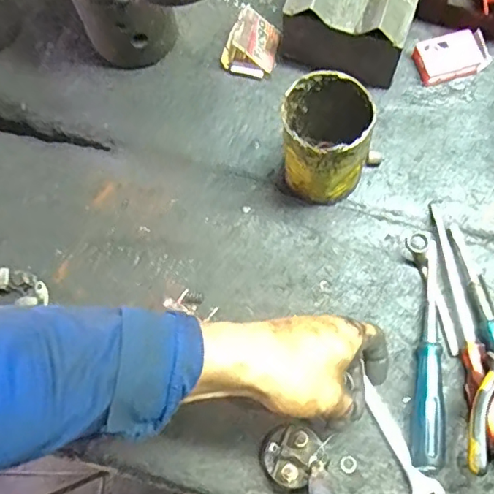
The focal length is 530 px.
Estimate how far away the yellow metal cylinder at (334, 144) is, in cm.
48.4
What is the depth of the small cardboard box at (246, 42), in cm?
55.6
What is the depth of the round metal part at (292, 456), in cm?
44.4
